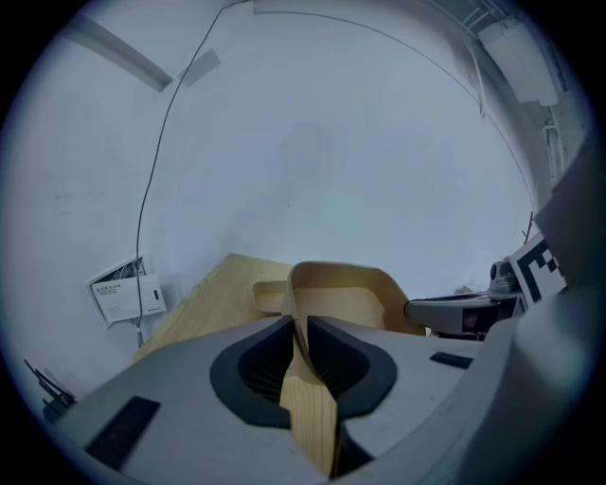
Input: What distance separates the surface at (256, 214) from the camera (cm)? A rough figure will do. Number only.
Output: 54
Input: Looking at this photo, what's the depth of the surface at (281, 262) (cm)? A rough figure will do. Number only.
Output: 61
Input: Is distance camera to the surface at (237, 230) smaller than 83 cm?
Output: Yes
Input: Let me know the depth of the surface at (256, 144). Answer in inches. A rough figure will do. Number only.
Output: 18
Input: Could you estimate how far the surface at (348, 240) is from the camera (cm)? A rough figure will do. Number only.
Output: 59
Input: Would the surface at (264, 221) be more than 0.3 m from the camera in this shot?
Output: Yes
